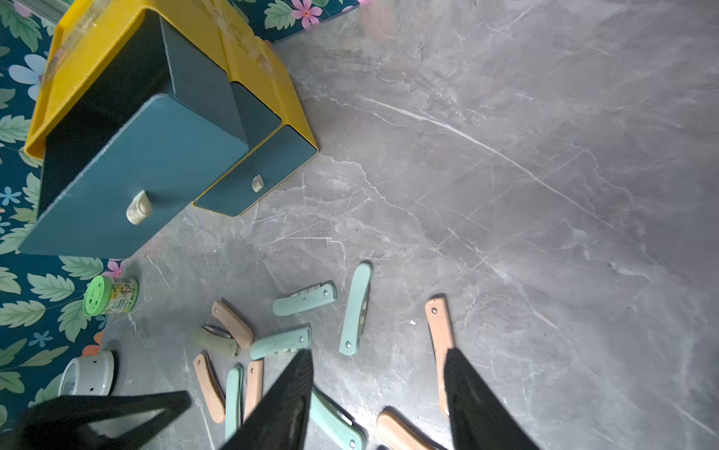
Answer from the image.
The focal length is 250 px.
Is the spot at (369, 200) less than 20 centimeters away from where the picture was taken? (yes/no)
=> no
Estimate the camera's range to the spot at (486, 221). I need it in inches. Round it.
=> 11 inches.
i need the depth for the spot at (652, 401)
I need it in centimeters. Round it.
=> I'd say 19 centimeters.
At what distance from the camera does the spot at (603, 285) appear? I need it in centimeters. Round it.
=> Depth: 22 centimeters.
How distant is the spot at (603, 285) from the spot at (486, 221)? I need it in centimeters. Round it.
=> That's roughly 11 centimeters.
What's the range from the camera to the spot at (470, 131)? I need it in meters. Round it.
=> Its depth is about 0.30 meters.
